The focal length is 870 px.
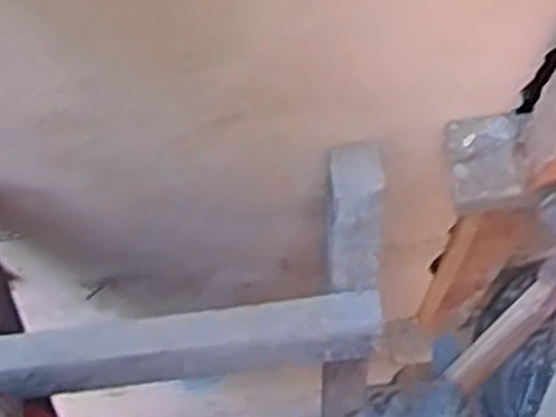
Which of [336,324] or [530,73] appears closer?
[530,73]

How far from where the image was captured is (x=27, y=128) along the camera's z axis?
1.945ft

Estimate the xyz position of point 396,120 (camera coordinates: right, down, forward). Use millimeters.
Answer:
(88, -65, 645)

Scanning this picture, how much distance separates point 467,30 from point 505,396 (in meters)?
0.776

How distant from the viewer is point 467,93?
0.621 metres

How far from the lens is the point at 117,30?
48.8 centimetres

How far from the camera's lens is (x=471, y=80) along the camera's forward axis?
60.4 cm

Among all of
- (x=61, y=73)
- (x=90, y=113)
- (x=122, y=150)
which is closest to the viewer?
(x=61, y=73)

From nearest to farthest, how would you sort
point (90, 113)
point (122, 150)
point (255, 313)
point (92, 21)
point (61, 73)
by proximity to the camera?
1. point (92, 21)
2. point (61, 73)
3. point (90, 113)
4. point (122, 150)
5. point (255, 313)

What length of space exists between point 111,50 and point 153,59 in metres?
0.028

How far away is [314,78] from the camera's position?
0.579 meters

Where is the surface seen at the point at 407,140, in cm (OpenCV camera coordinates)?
(9.9, -5.2, 67.1)

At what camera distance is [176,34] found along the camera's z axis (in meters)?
0.500

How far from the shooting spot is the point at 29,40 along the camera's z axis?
0.492 m

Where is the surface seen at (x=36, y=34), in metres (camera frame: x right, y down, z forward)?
(-0.134, -0.097, 0.487)

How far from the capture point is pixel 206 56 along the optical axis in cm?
53.2

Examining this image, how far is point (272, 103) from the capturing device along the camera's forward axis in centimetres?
60.2

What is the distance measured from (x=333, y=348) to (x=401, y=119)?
0.698 feet

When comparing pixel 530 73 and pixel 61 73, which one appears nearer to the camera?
pixel 61 73

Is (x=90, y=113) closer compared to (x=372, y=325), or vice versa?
(x=90, y=113)

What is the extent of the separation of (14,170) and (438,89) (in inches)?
12.47

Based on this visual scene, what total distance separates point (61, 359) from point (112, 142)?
0.198 m

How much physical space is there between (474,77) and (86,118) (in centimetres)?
26.6
